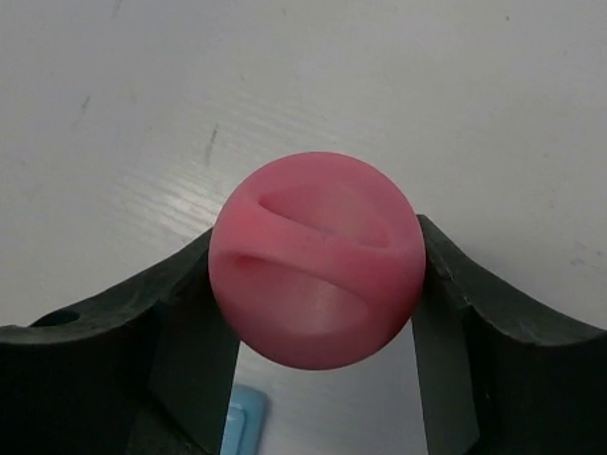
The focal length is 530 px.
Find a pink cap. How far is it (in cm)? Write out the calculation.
Location: (317, 259)
Endpoints: (210, 261), (425, 261)
Size in pixels = 425 - 210 = 215 px
Actual size ≈ 4.3 cm
Depth = focal length * actual size / size in pixels = 530 * 4.3 / 215 = 10.6 cm
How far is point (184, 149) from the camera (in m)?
0.232
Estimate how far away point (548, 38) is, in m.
0.234
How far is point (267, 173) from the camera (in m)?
0.113
